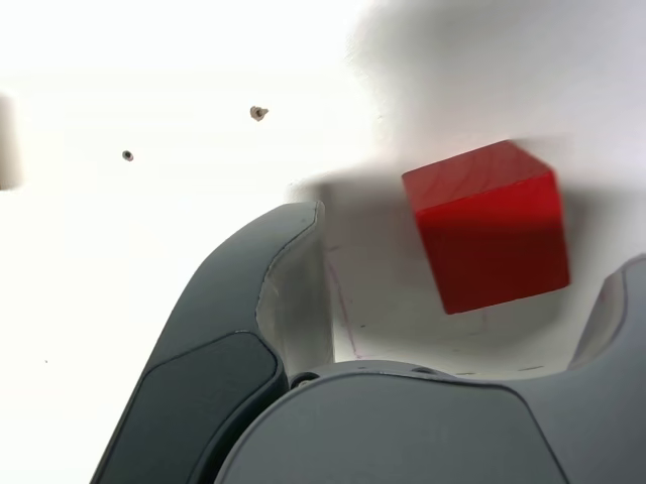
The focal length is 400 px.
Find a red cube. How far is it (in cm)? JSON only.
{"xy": [486, 204], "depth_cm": 11.6}
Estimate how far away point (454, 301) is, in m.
0.13
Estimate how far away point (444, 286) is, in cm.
12.9
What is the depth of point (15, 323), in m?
0.21
